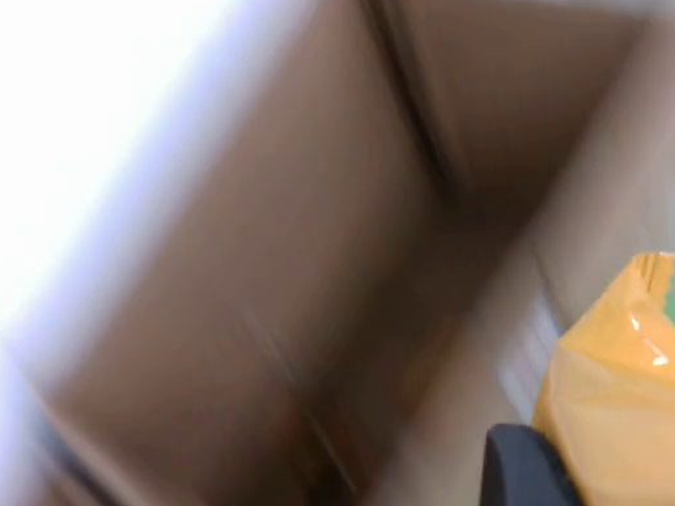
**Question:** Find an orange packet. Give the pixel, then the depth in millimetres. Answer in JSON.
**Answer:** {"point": [639, 409], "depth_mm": 91}

